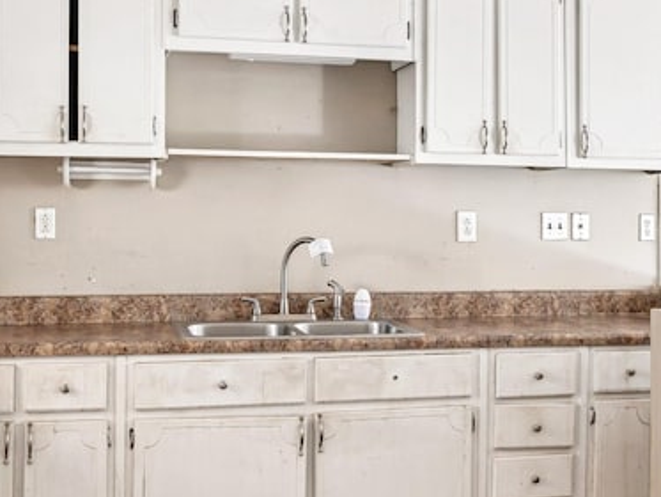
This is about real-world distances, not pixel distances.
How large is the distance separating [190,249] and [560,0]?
1.62 meters

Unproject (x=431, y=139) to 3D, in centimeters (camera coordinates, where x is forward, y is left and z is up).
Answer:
(372, -36, 38)

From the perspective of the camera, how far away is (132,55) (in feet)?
11.5

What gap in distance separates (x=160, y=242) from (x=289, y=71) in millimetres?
776

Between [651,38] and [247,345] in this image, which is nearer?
[247,345]

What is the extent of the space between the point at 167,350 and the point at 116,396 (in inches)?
8.0

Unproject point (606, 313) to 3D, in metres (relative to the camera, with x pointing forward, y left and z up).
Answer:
(4.14, -1.10, -0.26)

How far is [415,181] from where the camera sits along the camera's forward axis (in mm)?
4023

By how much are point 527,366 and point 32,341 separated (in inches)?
61.0

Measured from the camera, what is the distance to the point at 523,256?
413 cm

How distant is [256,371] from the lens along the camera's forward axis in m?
3.28

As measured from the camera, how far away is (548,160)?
382cm

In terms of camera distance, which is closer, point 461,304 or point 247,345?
point 247,345

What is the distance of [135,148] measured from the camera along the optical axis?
139 inches

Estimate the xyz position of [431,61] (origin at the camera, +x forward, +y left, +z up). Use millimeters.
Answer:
(3715, -355, 658)

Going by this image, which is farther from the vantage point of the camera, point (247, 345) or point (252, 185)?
point (252, 185)

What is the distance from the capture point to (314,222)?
3.94m

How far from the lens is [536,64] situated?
380 centimetres

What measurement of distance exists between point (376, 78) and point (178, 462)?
160 cm

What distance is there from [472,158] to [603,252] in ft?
2.65

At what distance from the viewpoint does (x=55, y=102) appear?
3.46 m
